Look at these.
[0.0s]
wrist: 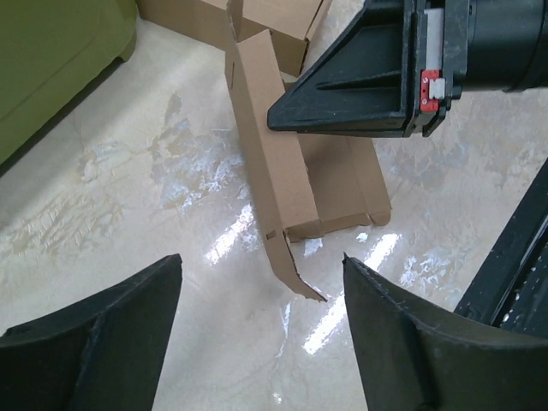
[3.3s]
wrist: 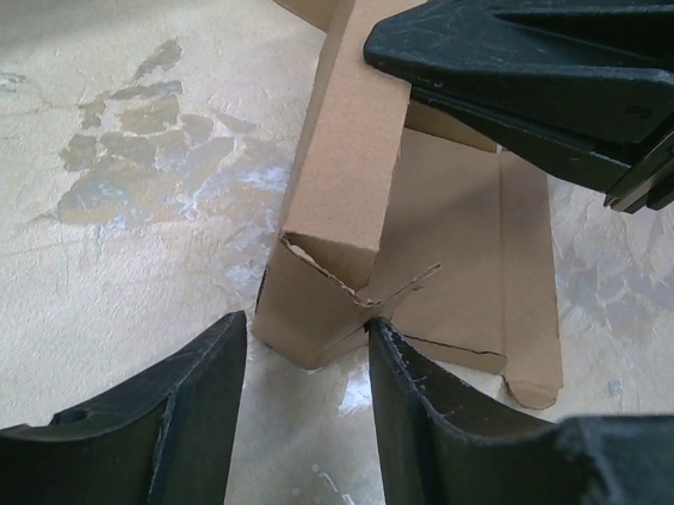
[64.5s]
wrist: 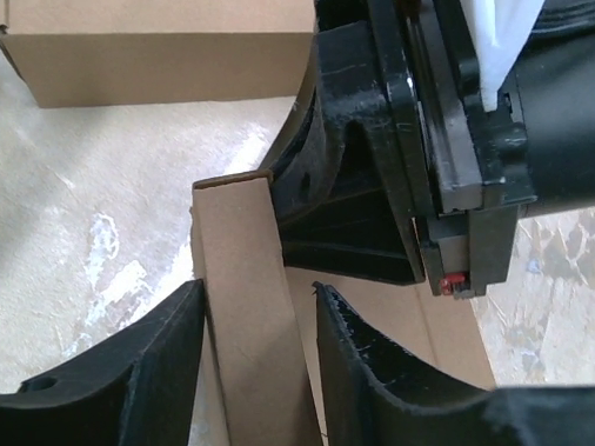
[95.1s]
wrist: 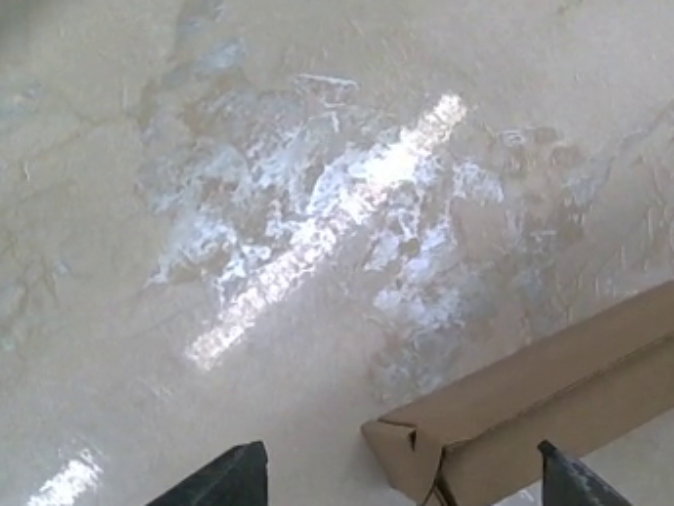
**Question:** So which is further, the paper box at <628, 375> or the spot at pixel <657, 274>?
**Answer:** the spot at pixel <657, 274>

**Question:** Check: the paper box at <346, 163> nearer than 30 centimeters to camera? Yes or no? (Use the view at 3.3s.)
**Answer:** yes

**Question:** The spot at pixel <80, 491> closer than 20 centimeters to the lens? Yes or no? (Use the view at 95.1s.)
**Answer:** no

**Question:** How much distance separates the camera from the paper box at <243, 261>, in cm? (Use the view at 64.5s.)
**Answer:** 13.3 centimeters

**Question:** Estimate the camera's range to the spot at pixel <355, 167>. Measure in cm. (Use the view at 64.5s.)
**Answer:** 11.3 centimeters

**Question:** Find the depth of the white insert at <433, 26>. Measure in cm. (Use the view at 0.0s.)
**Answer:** 15.4 centimeters

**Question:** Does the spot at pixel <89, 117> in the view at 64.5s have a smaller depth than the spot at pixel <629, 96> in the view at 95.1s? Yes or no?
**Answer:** yes

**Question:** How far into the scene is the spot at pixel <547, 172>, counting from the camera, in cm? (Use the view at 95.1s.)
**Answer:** 29.0 centimeters

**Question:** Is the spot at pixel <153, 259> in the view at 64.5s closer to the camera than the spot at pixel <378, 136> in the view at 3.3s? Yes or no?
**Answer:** no

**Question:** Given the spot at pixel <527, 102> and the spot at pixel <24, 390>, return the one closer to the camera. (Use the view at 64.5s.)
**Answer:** the spot at pixel <24, 390>

